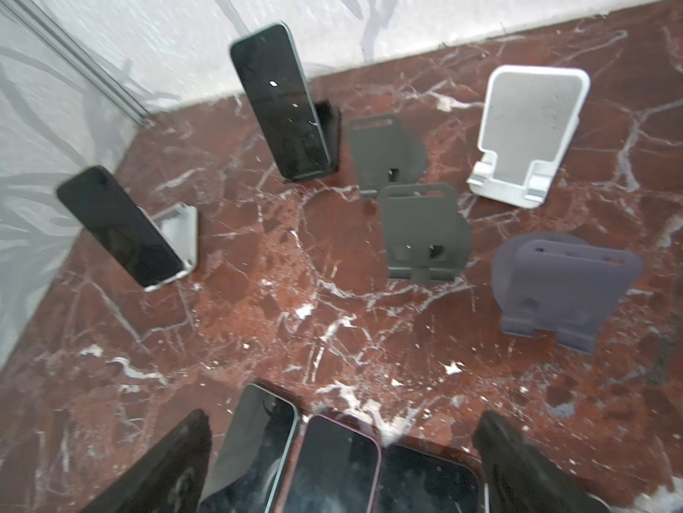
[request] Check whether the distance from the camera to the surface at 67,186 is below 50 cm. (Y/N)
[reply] Y
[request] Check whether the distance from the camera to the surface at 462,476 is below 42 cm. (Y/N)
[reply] Y
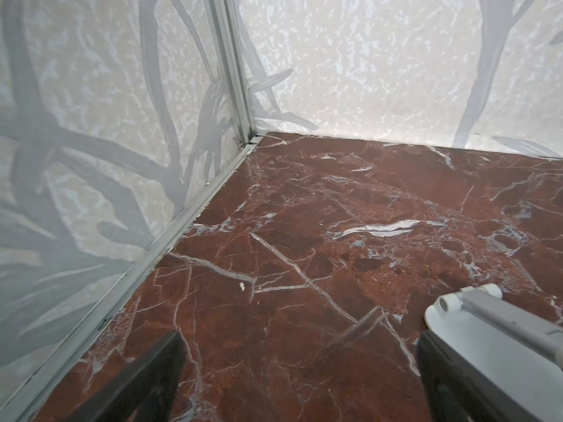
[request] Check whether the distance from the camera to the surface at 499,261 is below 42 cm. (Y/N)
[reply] Y
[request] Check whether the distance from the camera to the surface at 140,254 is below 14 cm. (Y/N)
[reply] N
